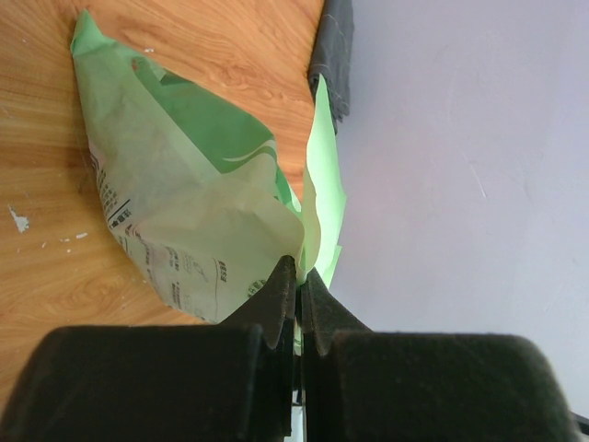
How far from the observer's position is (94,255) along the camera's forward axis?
0.854 feet

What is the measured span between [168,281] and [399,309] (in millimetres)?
685

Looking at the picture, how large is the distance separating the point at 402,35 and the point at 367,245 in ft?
1.496

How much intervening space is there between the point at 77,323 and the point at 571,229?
2.641 feet

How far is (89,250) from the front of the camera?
0.256m

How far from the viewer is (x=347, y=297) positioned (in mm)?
858

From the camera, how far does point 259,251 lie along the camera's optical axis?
6.28 inches

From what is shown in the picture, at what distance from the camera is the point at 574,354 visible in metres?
0.699

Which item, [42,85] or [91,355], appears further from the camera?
[42,85]

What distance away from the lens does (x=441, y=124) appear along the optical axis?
2.438 feet

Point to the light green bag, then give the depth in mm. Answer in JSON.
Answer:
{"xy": [184, 203], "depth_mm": 187}

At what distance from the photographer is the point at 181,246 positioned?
7.33 inches

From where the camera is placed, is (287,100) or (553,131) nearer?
(287,100)

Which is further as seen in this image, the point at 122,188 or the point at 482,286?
the point at 482,286

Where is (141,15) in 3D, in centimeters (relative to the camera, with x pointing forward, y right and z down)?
(26.8, -12.0, -15.8)

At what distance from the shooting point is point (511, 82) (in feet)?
2.268

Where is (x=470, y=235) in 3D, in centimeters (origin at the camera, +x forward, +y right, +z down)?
(74.5, 35.5, 2.3)

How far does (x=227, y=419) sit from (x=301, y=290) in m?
0.081
